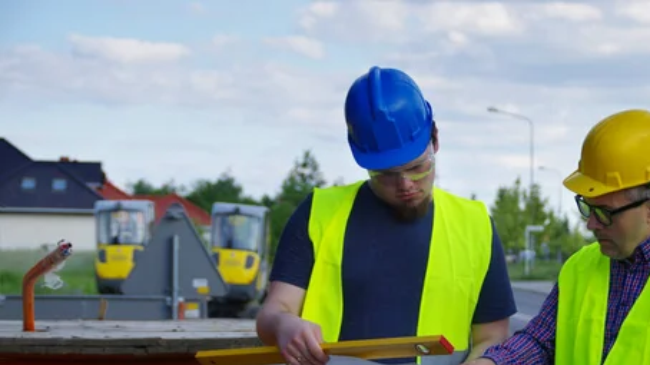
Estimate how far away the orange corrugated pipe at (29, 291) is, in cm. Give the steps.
Endpoints: (65, 240), (23, 331)
True size ≈ 36.3 cm
Apparent size = √((65 - 23)² + (331 - 240)²) = 100 px
Focal length ≈ 1330 px
Distance from the camera = focal length × true size / apparent size = 1330 × 36.3 / 100 = 482.8 cm
